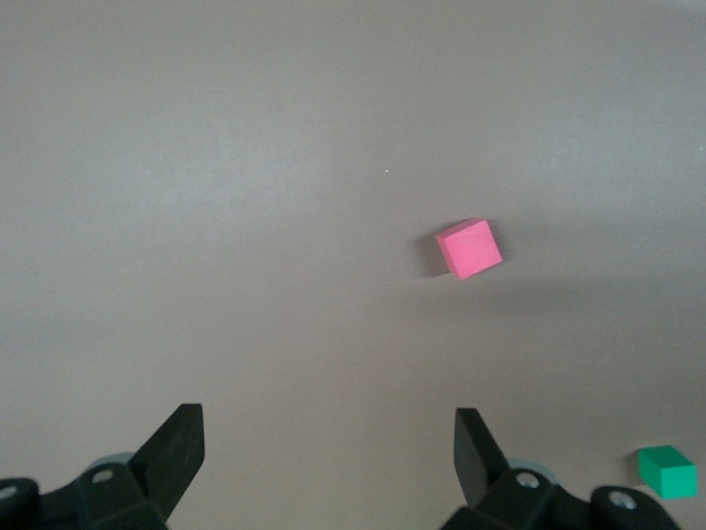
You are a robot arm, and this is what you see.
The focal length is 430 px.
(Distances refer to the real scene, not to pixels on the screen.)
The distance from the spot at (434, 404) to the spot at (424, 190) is 32 cm.
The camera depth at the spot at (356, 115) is 58 cm.
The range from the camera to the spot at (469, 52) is 57 cm.
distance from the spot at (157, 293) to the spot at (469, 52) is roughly 55 cm
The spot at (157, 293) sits 62 cm from the camera.
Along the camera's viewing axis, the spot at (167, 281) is 62 cm out.
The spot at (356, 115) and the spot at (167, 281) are 36 cm apart.
